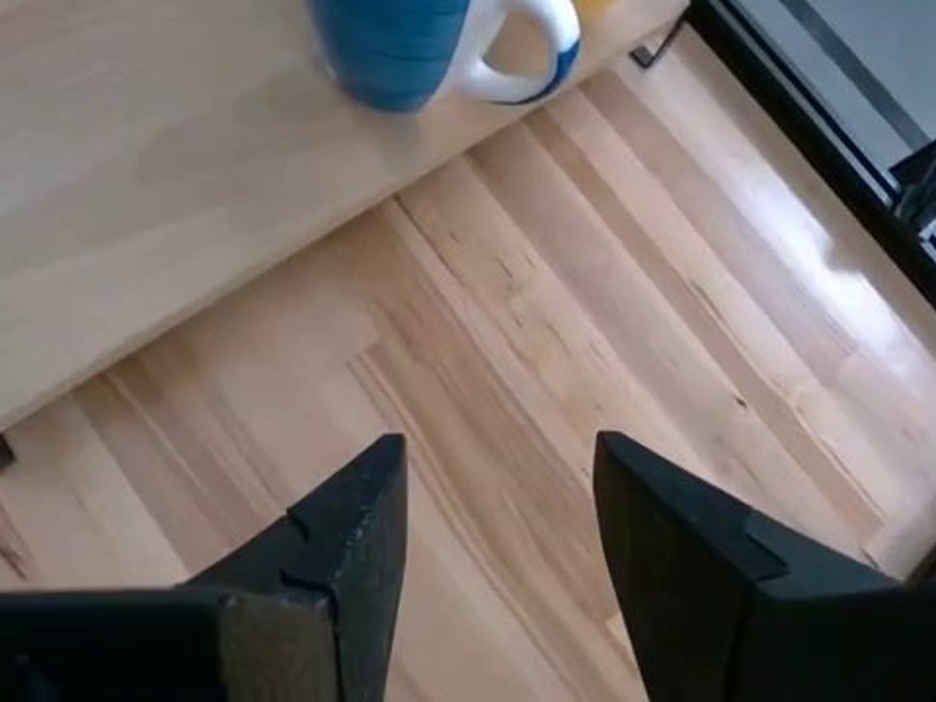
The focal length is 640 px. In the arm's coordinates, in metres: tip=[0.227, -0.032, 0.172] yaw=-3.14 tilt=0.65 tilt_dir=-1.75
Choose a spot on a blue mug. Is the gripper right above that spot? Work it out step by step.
Blue mug: at (406, 47)
Where the gripper would land: (411, 507)
Gap right in the image ≈ -0.014 m
Gap up in the image ≈ 0.160 m
Image right, in the arm's axes = (cos(yaw), sin(yaw)) = (cos(-3.14), sin(-3.14)) = (-1.000, -0.002)
Image up, in the arm's axes = (-sin(yaw), cos(yaw)) = (0.002, -1.000)
Move = gap right * image right + gap up * image up = -0.014 * (-1.000, -0.002) + 0.160 * (0.002, -1.000) = (0.014, -0.160) m
New position = tip + move = (0.227, -0.032) + (0.014, -0.160) = (0.241, -0.192) m
Distance to move = sqrt(0.014^2 + (-0.160)^2) = 0.161 m
Lined up (within 0.02 m)? 0.161 >= 0.02, so no
